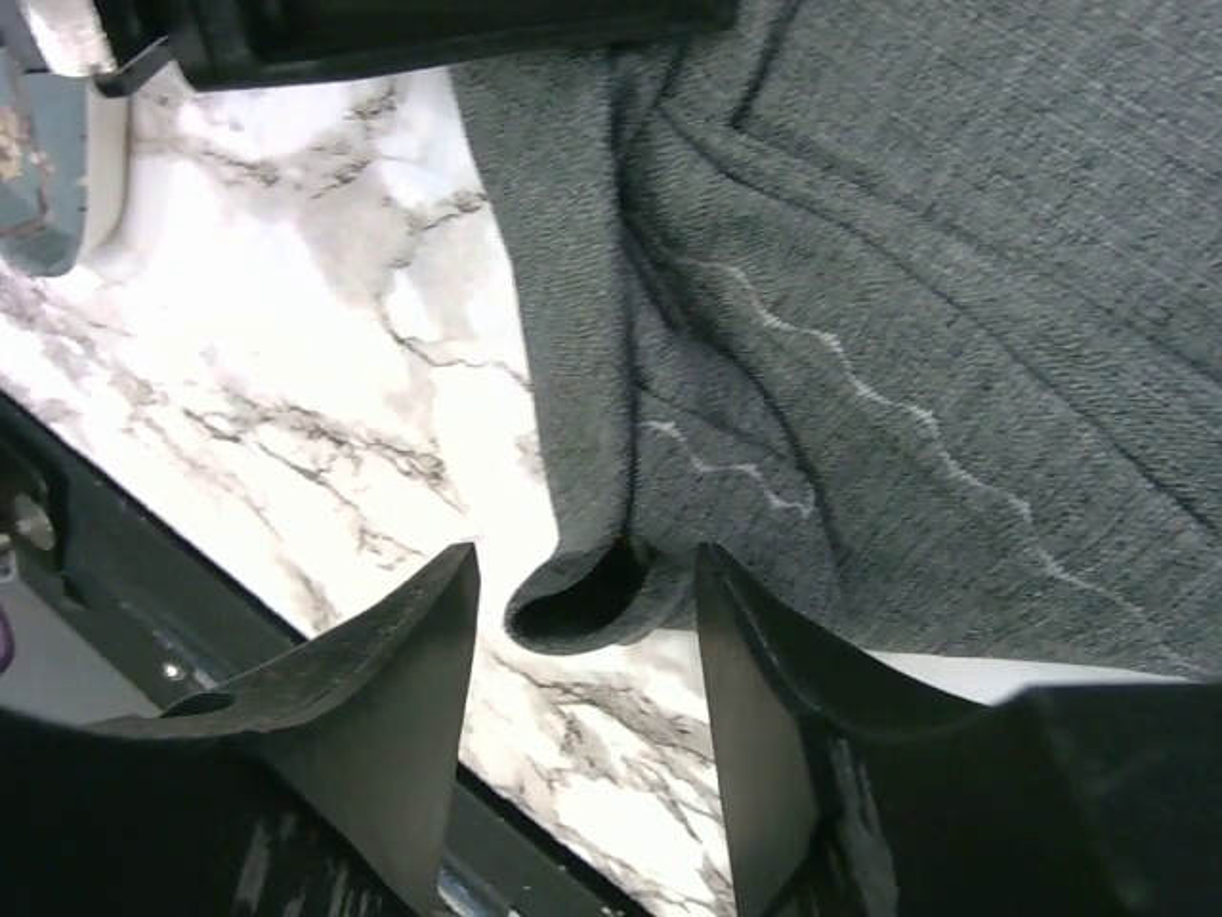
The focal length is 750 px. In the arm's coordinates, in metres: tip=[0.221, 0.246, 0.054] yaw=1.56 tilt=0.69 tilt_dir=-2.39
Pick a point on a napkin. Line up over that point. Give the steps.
Napkin: pixel (583, 597)
Where the gripper would land: (618, 534)
Error right in the image ≈ -0.009 m
Error up in the image ≈ -0.017 m
Image right, in the arm's axes = (cos(yaw), sin(yaw)) = (cos(1.56), sin(1.56)) = (0.011, 1.000)
Image up, in the arm's axes = (-sin(yaw), cos(yaw)) = (-1.000, 0.011)
Move = error right × image right + error up × image up = -0.009 × (0.011, 1.000) + (-0.017) × (-1.000, 0.011) = (0.017, -0.009) m
New position = tip + move = (0.221, 0.246) + (0.017, -0.009) = (0.238, 0.237) m
Distance to move = √(0.017² + (-0.009)²) = 0.019 m
Already lined up (within 0.02 m)? 0.019 < 0.02, so yes
